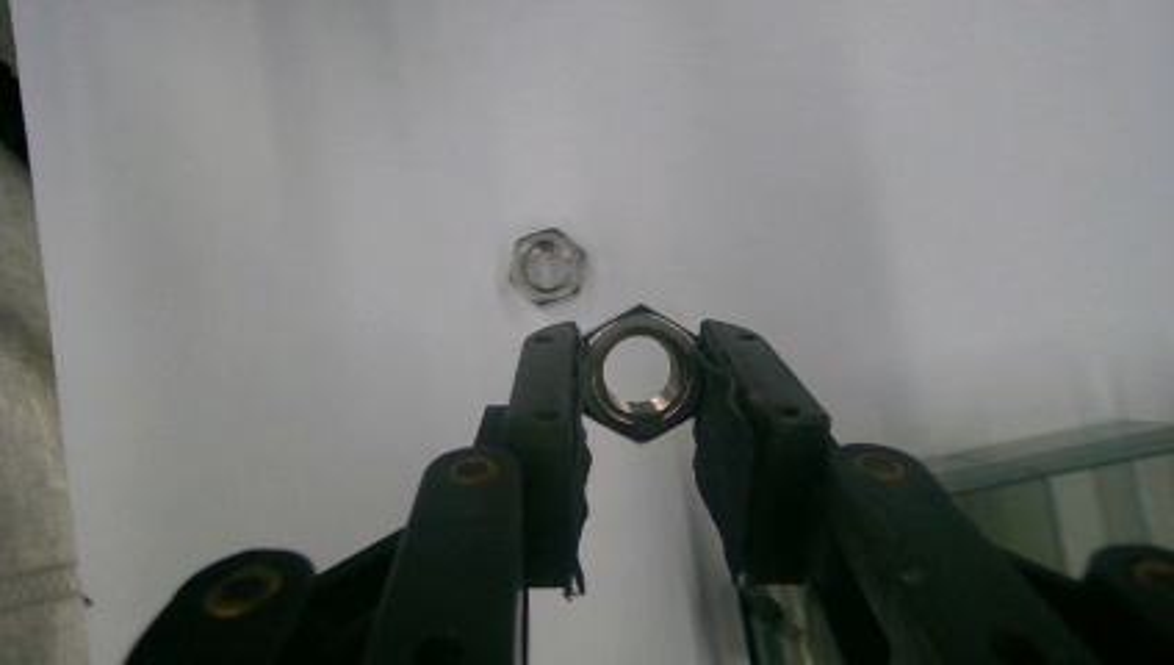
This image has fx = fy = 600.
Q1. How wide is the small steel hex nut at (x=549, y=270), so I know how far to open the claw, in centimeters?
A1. roughly 2.1 centimeters

